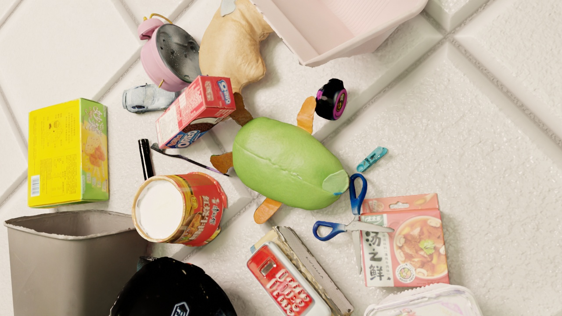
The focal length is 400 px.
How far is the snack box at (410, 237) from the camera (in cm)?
57.8
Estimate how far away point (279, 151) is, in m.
0.598
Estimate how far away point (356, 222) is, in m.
0.578
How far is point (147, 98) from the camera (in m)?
0.778
